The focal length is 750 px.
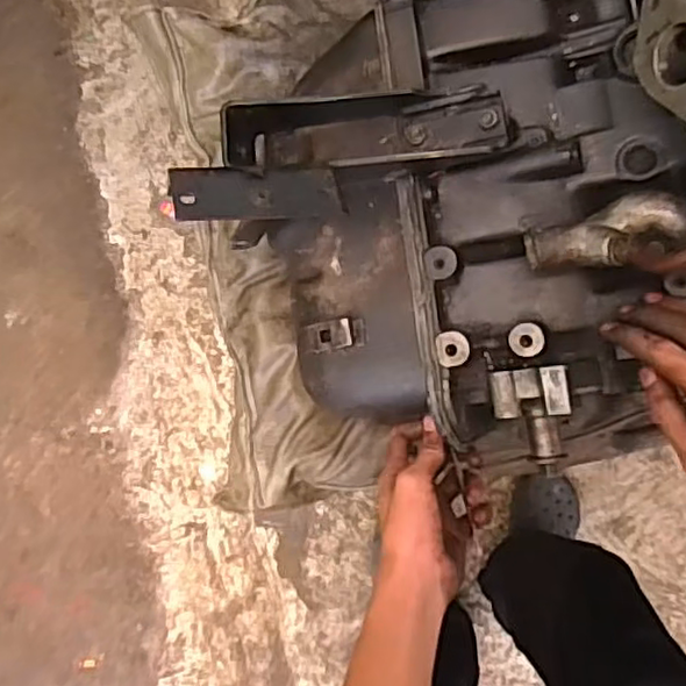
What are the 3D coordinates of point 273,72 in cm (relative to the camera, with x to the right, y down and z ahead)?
(-6.5, -25.3, 67.5)

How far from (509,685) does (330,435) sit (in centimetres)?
73.8

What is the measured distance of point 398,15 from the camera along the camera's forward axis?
1.738 feet

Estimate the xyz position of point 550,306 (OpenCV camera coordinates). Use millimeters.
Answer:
(140, -26, 518)

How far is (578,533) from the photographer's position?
1234 mm

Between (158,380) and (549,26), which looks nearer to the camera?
(549,26)

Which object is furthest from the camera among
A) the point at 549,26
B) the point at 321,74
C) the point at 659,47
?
the point at 321,74

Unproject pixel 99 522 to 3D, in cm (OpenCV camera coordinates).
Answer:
(-39.1, 28.4, 122.6)

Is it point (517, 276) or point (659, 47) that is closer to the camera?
point (659, 47)

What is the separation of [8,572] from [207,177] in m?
1.01

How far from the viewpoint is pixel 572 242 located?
47.8 cm

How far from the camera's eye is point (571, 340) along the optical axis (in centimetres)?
52.6

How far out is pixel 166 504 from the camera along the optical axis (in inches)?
48.76

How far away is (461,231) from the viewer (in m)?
0.54

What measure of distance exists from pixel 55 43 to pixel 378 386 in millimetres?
1059

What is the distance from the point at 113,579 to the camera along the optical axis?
48.18 inches

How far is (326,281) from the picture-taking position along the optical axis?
0.58 metres

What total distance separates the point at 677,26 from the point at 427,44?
0.19 metres

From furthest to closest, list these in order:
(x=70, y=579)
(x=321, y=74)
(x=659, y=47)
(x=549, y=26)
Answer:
(x=70, y=579) > (x=321, y=74) > (x=549, y=26) > (x=659, y=47)

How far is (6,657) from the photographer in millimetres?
1219

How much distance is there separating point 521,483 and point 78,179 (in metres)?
0.89

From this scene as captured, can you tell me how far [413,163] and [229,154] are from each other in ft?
0.42
